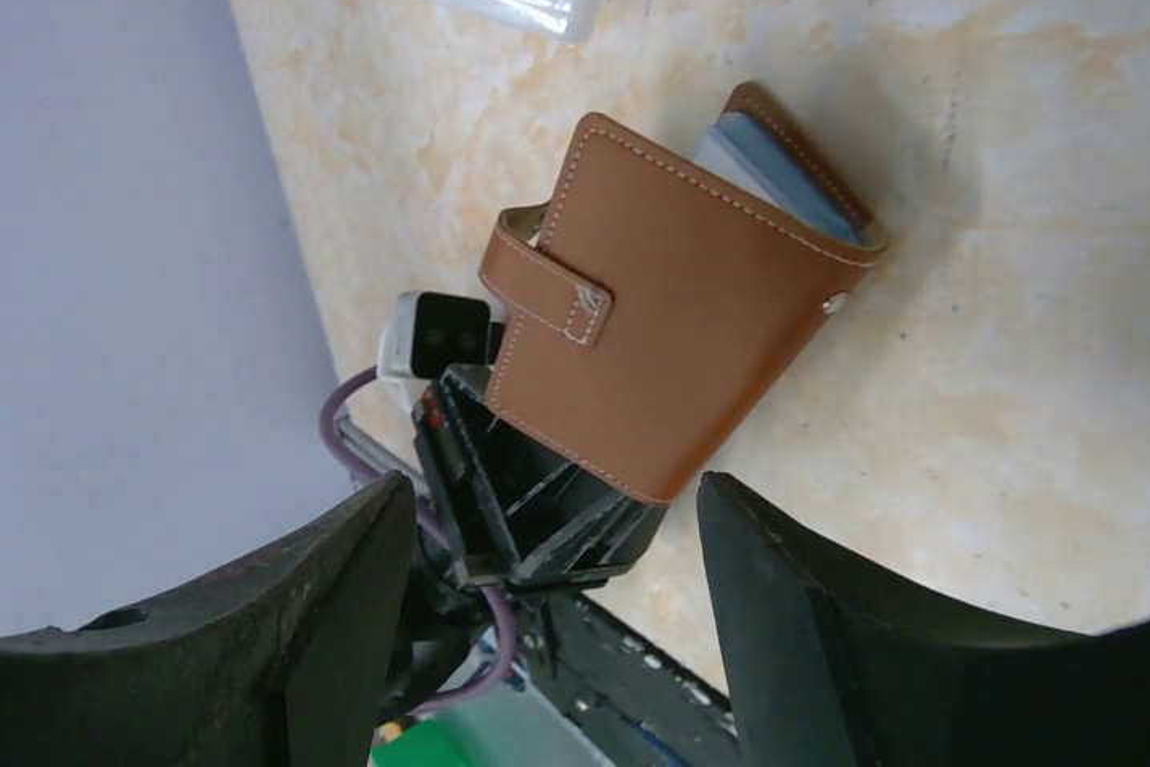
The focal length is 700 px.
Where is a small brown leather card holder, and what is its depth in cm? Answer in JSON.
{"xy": [670, 287], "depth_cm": 18.8}
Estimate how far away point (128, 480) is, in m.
0.64
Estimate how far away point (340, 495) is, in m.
0.76
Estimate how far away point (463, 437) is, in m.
0.28
